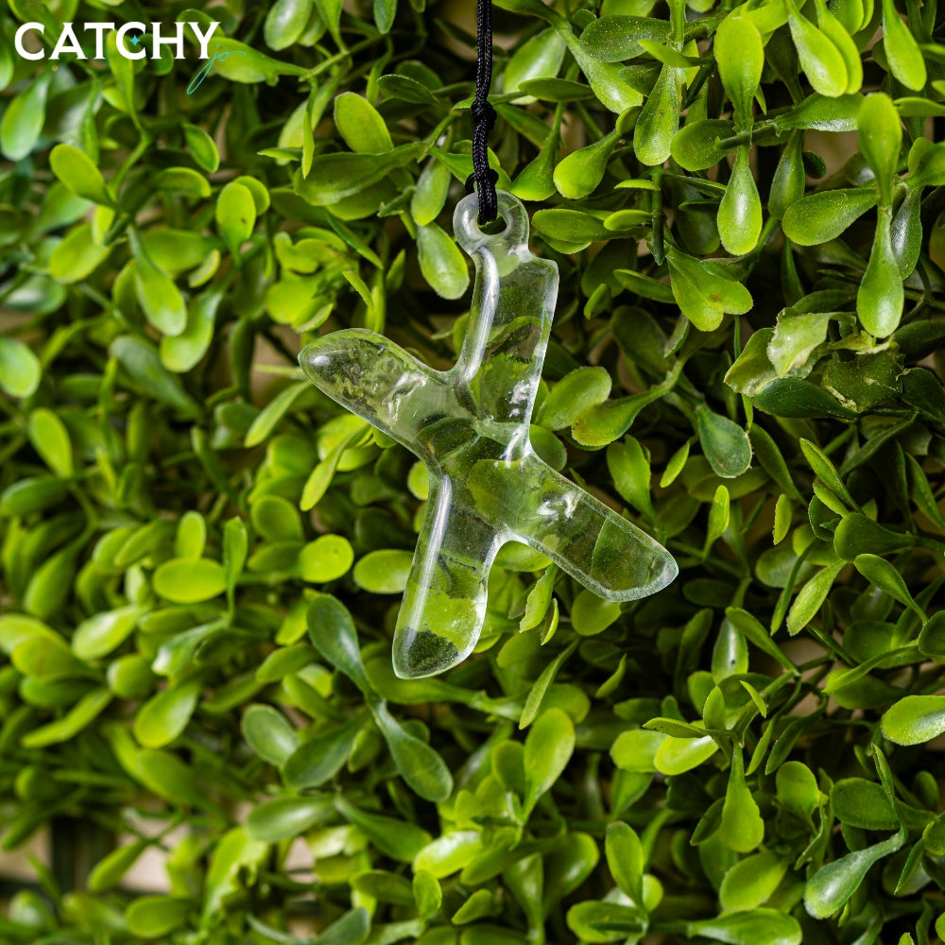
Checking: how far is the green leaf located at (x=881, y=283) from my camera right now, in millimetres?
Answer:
192 millimetres or so.
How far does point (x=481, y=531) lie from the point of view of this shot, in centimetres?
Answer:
Point (x=481, y=531) sits about 20.9 centimetres away.
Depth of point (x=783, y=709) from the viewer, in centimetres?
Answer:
Depth: 21.7 centimetres.
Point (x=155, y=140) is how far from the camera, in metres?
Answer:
The depth is 0.262 metres.
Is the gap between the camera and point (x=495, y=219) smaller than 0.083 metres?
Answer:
nope
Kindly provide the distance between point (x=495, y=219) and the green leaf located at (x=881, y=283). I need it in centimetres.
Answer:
approx 5.4 centimetres
